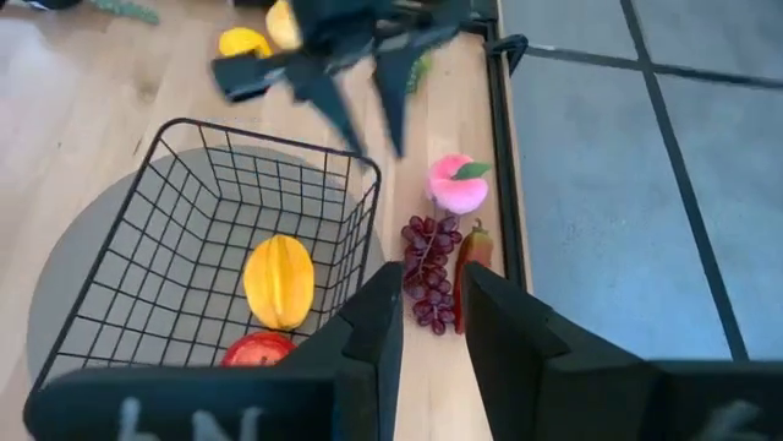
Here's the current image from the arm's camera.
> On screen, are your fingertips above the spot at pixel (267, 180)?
no
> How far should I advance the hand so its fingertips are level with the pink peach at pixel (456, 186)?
36.5cm
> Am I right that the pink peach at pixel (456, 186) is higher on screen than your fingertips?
yes
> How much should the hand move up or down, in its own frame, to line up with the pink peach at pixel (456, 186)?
down by 7.4cm
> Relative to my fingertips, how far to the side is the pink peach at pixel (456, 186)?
right by 6.9cm
